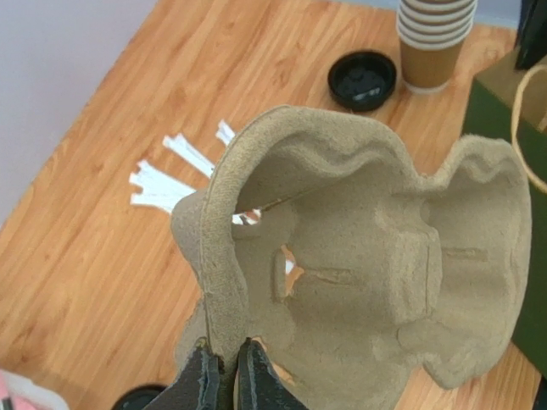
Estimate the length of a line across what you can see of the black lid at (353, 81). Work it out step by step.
True size: about 8.8 cm
Edges: (328, 81), (395, 81)
Size in pixels = 395 - 328 = 67 px
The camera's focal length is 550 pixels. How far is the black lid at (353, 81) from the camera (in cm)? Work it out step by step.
Depth = focal length * true size / size in pixels = 550 * 8.8 / 67 = 72.2 cm
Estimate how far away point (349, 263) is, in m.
0.186
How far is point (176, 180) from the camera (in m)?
0.752
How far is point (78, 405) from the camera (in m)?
0.643
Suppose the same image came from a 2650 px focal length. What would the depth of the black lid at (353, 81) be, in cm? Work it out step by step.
Depth = focal length * true size / size in pixels = 2650 * 8.8 / 67 = 348.1 cm
